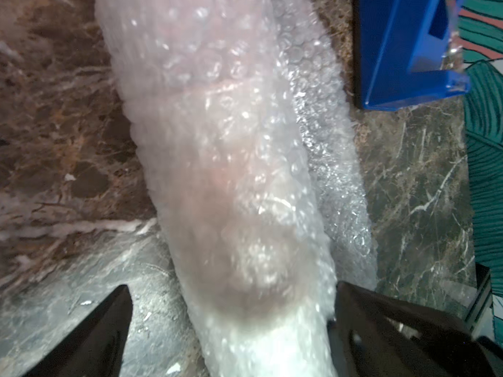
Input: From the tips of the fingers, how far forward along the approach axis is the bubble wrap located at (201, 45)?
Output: That'd be 40 mm.
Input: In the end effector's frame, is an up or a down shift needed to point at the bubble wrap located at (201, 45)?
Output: Move the gripper up.
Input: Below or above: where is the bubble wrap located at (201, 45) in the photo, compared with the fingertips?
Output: In the photo, the bubble wrap located at (201, 45) is above the fingertips.
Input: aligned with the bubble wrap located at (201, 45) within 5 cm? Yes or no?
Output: no
